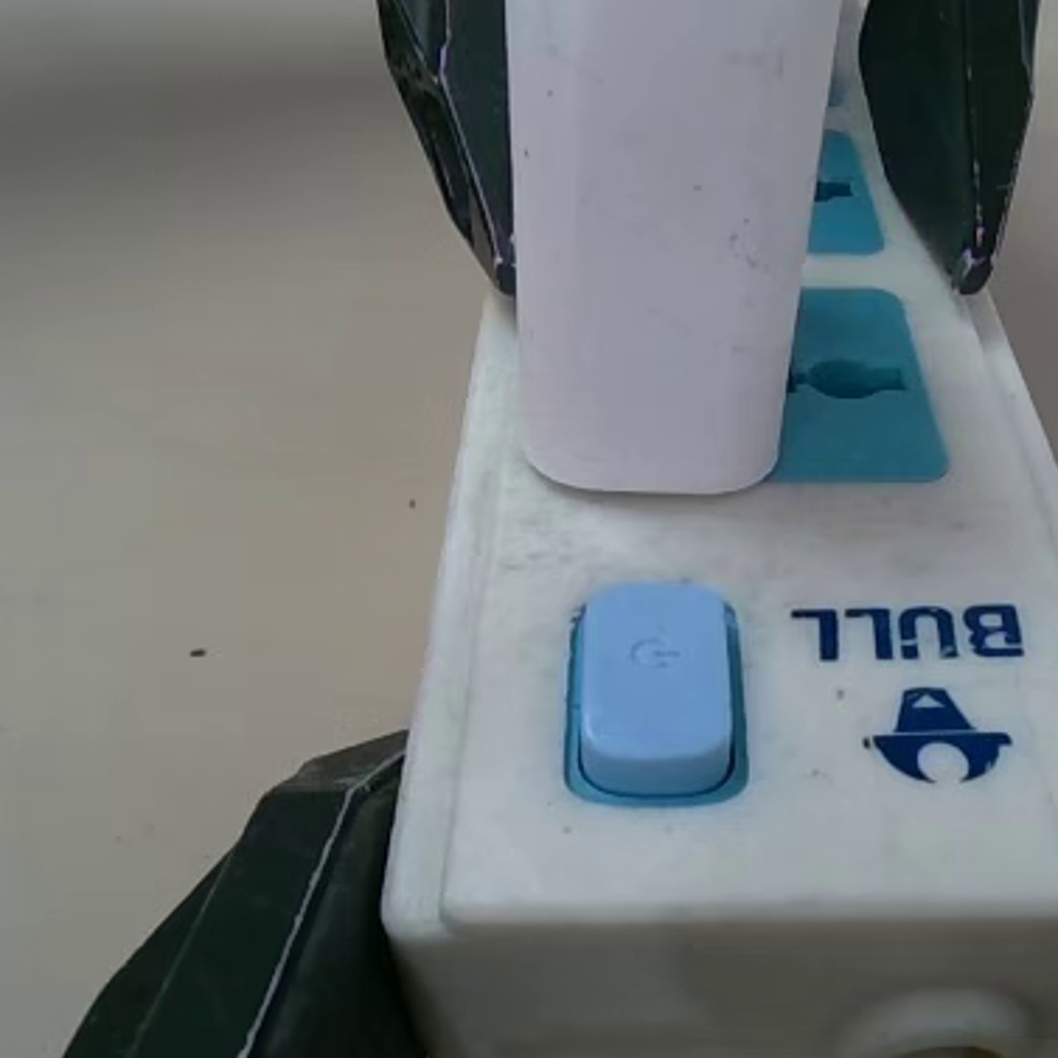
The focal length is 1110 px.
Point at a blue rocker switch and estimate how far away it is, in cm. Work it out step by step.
Location: (652, 691)
Endpoints: (571, 693), (739, 693)
Span in pixels = 739 - 571 = 168 px
Actual span ~ 1.2 cm
Distance from the camera = focal length * actual span / span in pixels = 1110 * 1.2 / 168 = 7.9 cm
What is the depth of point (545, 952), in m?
0.071
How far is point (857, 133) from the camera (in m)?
0.138
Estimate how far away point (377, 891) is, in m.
0.073
